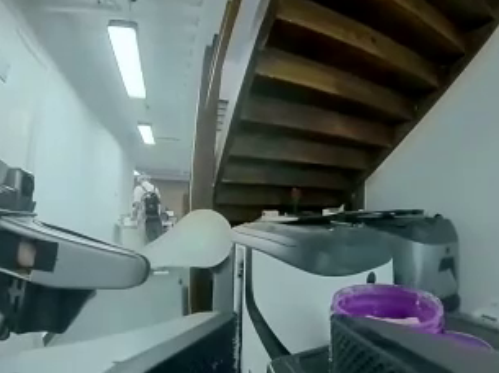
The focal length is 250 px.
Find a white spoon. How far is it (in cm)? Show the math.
Pixel: (187, 239)
Edge pixels: (166, 267), (227, 221)
Apparent span = sqrt((227 - 166)^2 + (267 - 221)^2) = 76 px
Actual span ≈ 6.2 cm
Distance = focal length * actual span / apparent span = 250 * 6.2 / 76 = 20.4 cm
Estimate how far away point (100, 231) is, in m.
3.004
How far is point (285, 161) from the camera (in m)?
1.718
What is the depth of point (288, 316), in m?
0.666
